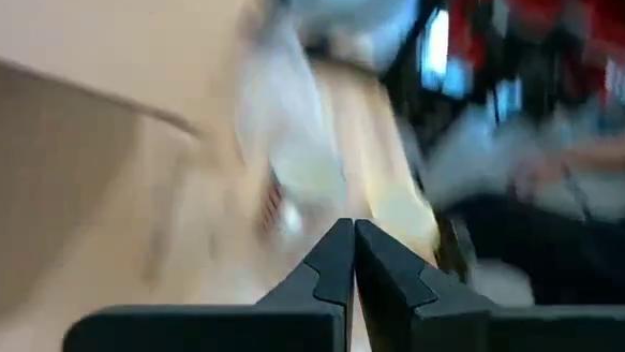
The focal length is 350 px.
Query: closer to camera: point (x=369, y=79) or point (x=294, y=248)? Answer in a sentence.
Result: Out of point (x=369, y=79) and point (x=294, y=248), closest to the camera is point (x=294, y=248).
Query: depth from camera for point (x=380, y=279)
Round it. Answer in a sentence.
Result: From the viewpoint of this photo, point (x=380, y=279) is 0.07 metres away.
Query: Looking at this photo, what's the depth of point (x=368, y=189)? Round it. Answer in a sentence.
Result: From the lens, point (x=368, y=189) is about 0.50 metres away.
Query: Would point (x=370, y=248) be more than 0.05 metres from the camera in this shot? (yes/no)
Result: yes
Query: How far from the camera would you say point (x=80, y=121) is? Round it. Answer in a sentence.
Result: From where the picture was taken, point (x=80, y=121) is about 0.40 metres away.
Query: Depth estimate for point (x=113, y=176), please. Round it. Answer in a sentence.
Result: From the viewpoint of this photo, point (x=113, y=176) is 0.38 metres away.
